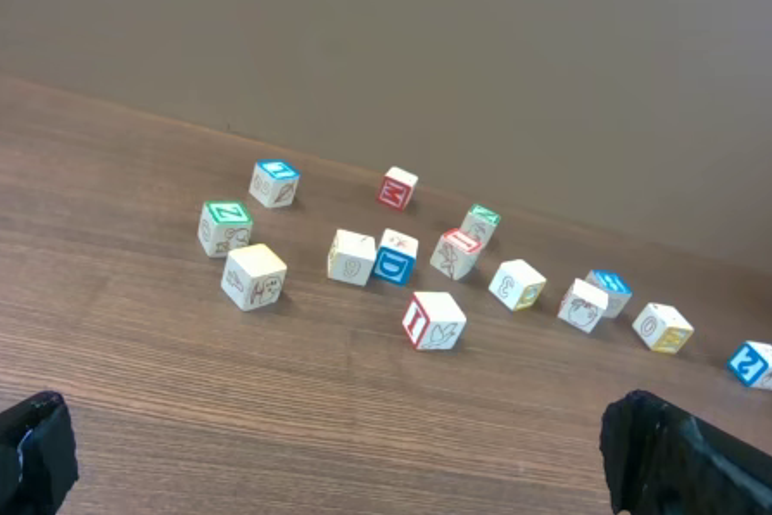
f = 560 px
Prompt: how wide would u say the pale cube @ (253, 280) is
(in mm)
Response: about 39 millimeters

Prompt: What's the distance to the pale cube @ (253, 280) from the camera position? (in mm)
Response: about 364 millimeters

